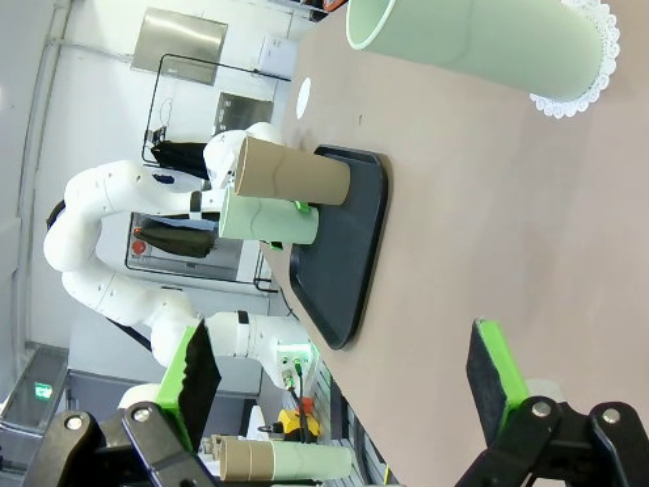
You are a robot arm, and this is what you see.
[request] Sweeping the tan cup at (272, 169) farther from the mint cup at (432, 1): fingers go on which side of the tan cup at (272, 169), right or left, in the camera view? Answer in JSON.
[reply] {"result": "right"}
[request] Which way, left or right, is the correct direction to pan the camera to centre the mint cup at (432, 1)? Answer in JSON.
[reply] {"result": "right"}
